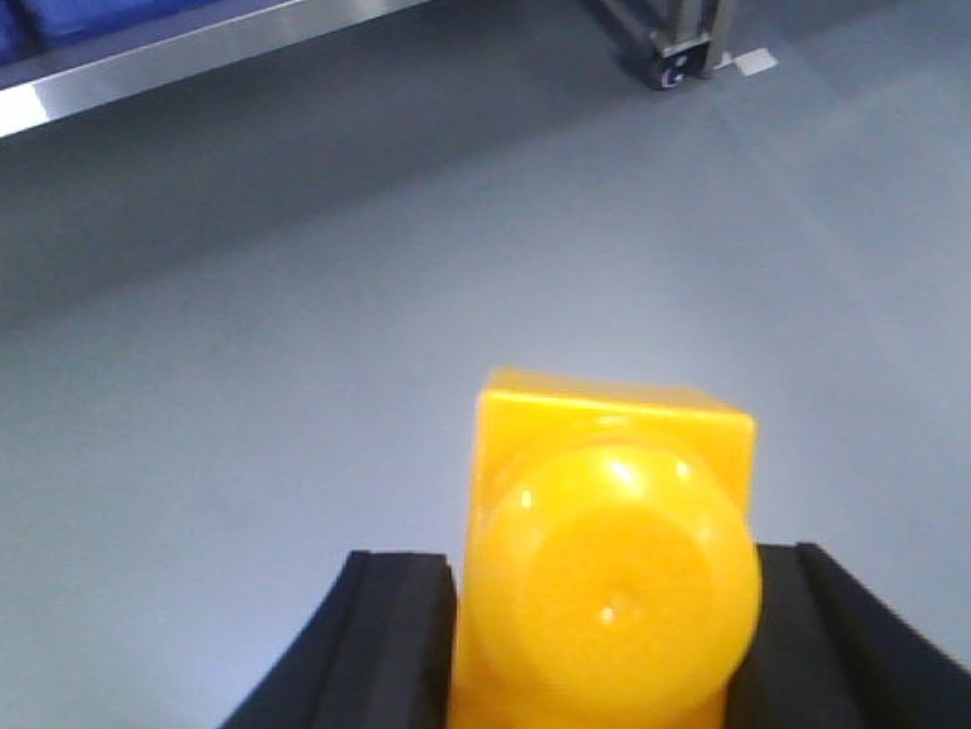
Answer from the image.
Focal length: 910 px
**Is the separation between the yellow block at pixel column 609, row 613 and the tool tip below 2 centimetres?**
no

